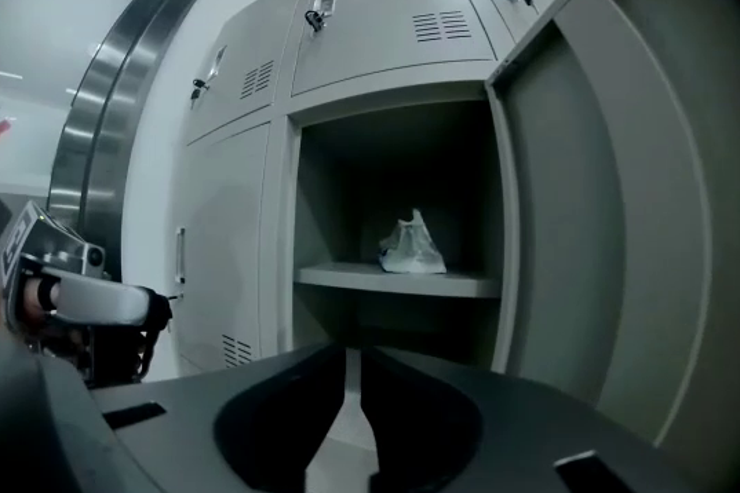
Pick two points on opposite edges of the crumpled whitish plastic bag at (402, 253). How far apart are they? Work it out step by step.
True size ≈ 8.1 cm
Edge pixels: (380, 265), (432, 239)
Size in pixels = √((432 - 380)² + (265 - 239)²) = 58 px
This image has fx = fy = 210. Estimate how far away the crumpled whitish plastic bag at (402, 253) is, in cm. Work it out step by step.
Distance = focal length · true size / size in pixels = 210 · 8.1 / 58 = 29.3 cm
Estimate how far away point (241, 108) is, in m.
0.284
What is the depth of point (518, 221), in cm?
15.4
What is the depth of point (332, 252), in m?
0.453
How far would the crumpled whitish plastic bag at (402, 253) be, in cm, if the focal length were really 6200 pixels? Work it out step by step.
Distance = focal length · true size / size in pixels = 6200 · 8.1 / 58 = 865.9 cm
